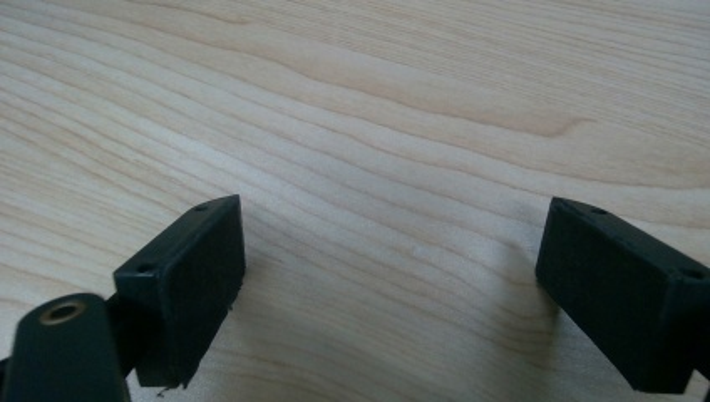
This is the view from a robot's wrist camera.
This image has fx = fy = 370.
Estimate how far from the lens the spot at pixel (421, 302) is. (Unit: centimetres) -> 9.7 centimetres
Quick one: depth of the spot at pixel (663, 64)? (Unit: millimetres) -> 137 millimetres
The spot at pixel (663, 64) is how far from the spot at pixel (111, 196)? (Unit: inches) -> 7.9 inches
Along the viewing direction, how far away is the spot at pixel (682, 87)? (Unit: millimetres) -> 132 millimetres
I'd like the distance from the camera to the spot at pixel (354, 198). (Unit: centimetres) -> 11.2 centimetres
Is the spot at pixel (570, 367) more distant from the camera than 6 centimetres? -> yes
